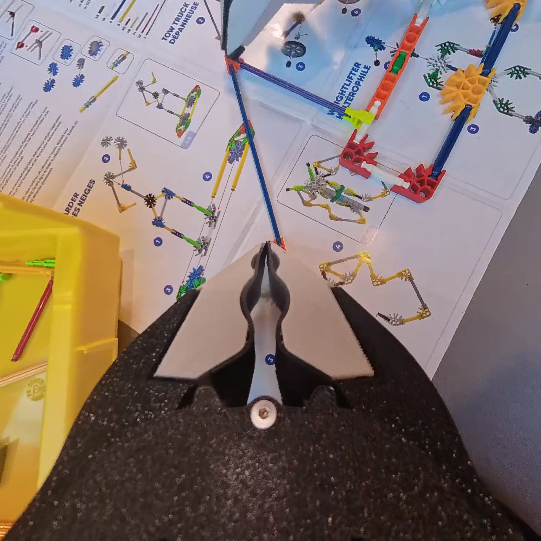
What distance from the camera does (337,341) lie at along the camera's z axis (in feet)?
0.244

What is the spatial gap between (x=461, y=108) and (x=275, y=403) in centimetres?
20.7

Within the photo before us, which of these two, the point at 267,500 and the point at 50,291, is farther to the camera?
the point at 50,291

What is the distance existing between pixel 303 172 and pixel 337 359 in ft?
0.431

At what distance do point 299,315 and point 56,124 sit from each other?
0.242 meters

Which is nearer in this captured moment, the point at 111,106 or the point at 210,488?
the point at 210,488

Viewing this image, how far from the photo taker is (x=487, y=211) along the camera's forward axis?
145 mm

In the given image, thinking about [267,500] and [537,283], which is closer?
[267,500]

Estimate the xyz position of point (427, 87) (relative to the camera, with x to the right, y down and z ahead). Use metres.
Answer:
(0.108, -0.126, 0.156)

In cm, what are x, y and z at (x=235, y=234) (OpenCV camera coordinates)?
(-2.4, -2.5, 15.9)

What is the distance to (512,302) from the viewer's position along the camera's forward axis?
0.454 ft

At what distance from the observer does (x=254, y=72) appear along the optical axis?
0.546ft

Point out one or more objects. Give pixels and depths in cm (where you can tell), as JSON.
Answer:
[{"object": "orange connector", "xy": [280, 241]}, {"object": "instruction sheet", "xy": [380, 292], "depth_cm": 14.7}]

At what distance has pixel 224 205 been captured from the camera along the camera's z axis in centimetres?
16.2

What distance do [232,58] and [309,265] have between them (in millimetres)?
159

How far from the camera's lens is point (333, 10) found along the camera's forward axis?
0.551ft

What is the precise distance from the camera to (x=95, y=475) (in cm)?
4.3

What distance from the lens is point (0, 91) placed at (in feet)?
0.612
